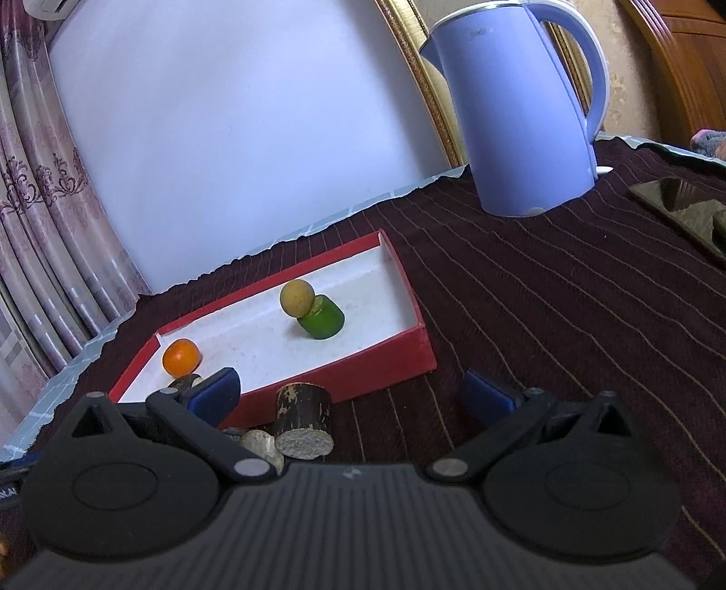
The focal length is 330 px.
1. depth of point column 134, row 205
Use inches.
about 41.3 in
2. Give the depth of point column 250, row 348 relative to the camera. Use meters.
about 0.314 m
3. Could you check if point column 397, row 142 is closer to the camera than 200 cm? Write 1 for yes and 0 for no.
1
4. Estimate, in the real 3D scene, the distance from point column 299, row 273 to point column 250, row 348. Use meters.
about 0.098 m
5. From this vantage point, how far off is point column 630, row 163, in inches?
about 11.6 in
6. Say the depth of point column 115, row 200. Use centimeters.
about 105.6 cm
